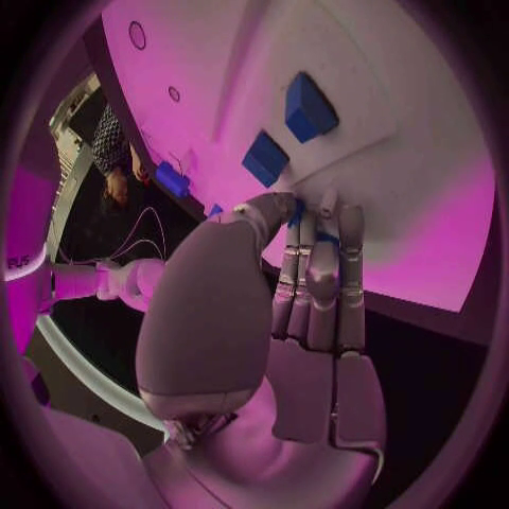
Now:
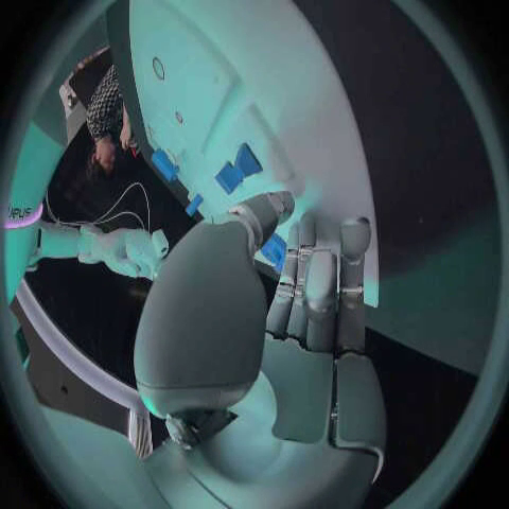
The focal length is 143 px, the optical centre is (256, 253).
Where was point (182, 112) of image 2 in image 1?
[178, 84]
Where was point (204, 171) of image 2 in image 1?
[220, 170]
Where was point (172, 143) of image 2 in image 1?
[174, 144]
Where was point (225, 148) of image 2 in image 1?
[253, 114]
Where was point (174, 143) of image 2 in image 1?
[176, 143]
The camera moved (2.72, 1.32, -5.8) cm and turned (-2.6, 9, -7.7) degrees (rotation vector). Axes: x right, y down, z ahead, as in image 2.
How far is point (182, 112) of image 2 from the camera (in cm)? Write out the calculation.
In image 1: (178, 84)
Lens distortion: too large to triangulate
Estimated depth ≈ 11.0 cm
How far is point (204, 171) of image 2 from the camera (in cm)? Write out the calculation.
In image 1: (220, 170)
Lens distortion: too large to triangulate
Estimated depth ≈ 19.2 cm
